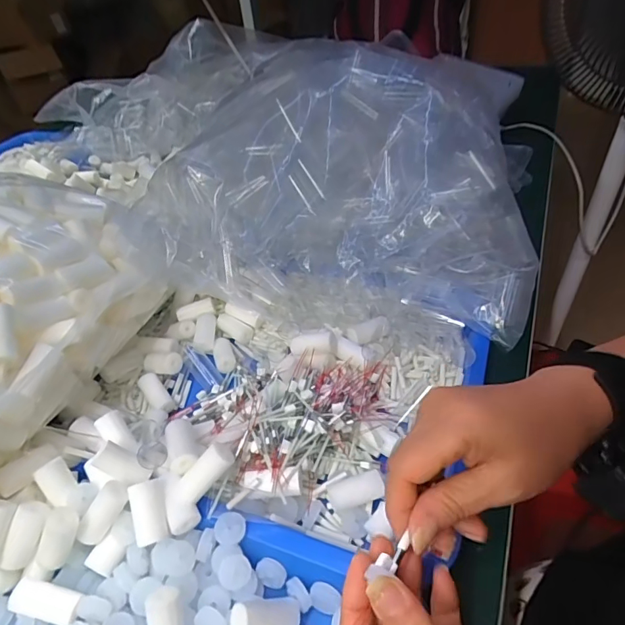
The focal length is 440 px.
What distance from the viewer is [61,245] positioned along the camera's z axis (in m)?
0.367

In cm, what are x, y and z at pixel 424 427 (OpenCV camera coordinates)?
(6.0, 6.2, 23.7)

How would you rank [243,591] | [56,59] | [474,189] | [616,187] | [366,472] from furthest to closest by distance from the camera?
[56,59] → [616,187] → [474,189] → [366,472] → [243,591]

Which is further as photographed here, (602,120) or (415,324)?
(602,120)

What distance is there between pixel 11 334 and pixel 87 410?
0.103 metres

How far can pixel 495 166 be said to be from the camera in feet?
1.569

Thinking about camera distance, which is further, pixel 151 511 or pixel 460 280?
pixel 460 280

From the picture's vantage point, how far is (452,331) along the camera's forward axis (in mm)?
438

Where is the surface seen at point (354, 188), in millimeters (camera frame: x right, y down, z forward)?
(43, -129, 458)

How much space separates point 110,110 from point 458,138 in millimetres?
666

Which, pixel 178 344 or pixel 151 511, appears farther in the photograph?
pixel 178 344

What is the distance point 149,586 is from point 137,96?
0.771 meters

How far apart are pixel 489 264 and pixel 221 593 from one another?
34.4cm

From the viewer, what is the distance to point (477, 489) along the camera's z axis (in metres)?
0.231

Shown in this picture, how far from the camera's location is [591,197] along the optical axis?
82.2 cm

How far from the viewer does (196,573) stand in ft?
0.964

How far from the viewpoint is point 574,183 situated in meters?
0.813

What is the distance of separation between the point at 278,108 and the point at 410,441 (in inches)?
15.04

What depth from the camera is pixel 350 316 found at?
456 millimetres

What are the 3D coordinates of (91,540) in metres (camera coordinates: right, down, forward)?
(-0.150, 0.154, 0.299)

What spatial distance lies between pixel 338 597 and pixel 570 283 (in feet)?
2.989

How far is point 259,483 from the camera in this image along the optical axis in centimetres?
31.1

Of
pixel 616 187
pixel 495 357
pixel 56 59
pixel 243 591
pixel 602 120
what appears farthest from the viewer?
pixel 56 59
